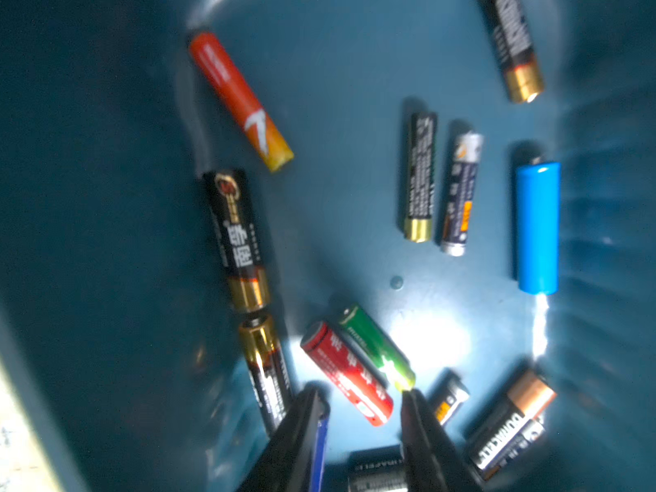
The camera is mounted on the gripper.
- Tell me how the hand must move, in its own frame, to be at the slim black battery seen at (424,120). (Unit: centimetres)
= 2.0 to the right, then 8.1 up, then 4.3 forward
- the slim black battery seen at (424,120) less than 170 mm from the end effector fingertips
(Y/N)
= Y
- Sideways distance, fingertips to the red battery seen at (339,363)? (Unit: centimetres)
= 1.1 to the left
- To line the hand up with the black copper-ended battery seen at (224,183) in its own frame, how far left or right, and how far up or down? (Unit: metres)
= 0.049 to the left, then 0.063 up
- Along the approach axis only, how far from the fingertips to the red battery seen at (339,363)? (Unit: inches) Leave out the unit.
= 0.6
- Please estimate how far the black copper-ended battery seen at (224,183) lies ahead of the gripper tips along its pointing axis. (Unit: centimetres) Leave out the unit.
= 3.2
